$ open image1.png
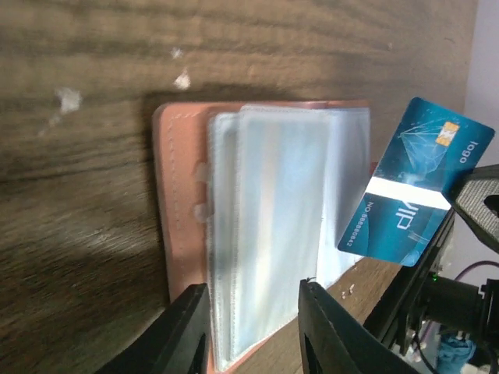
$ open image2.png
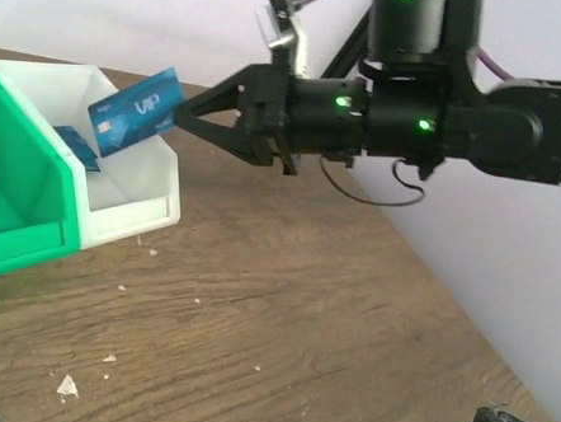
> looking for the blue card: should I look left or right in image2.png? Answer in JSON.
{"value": "left"}
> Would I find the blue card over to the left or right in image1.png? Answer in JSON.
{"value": "right"}
